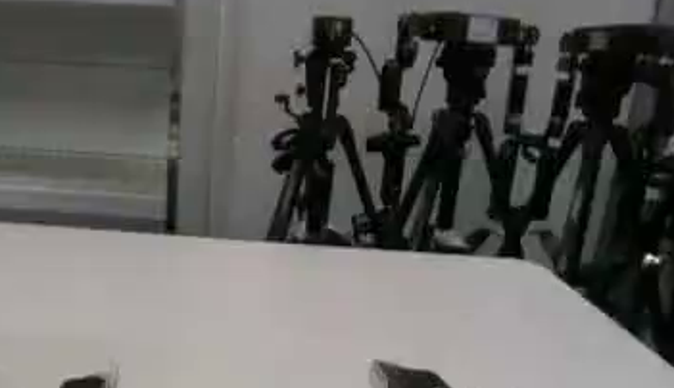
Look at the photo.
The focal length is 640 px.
**How far back from the spot at (x=392, y=79) is the spot at (x=619, y=20) along the optical axis? Use m. Format: JSON**
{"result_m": 0.48}

**How far back from the spot at (x=434, y=335) is the spot at (x=630, y=246) along the optical axis? Use m. Format: JSON**
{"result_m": 0.71}

**How far back from the spot at (x=529, y=294) is the spot at (x=131, y=135) along the optical axis? Use m. Format: JSON**
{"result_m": 0.81}

**how far is it the spot at (x=131, y=135) to the spot at (x=630, y=246)
Use m. Format: JSON**
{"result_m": 1.04}

**The spot at (x=233, y=66): more than 3 m from the lens or not? Format: JSON**
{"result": false}

